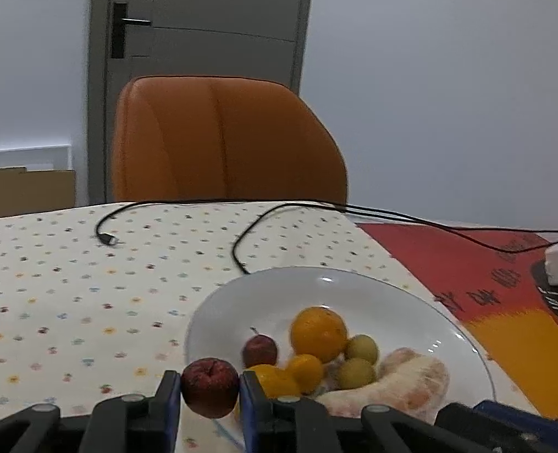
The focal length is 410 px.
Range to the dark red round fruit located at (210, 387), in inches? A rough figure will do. 5
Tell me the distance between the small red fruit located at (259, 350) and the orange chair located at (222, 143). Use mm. 513
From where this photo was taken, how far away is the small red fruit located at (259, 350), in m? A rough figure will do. 0.25
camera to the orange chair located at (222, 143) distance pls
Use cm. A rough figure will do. 71
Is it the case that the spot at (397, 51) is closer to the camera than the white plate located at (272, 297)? Nope.
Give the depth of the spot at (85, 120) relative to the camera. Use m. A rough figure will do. 1.46
